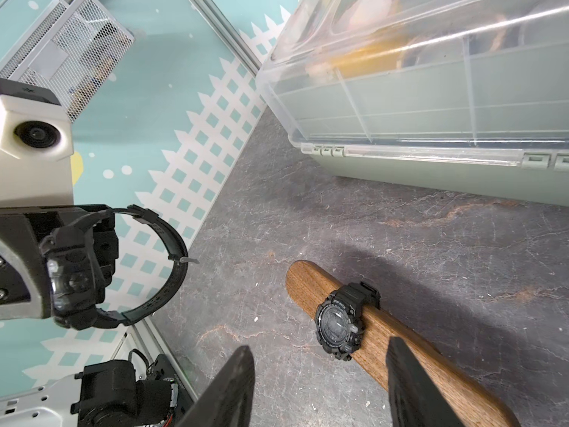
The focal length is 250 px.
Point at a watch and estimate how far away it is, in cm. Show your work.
Pixel: (339, 324)
Edges: (319, 305), (363, 326)
Size in pixels = sqrt((363 - 319)^2 + (326 - 305)^2) = 49 px
Real size: about 5.0 cm
Distance from the camera = focal length * real size / size in pixels = 250 * 5.0 / 49 = 25.5 cm
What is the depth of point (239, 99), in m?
0.809
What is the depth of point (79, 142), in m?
0.560
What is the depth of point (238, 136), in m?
0.827
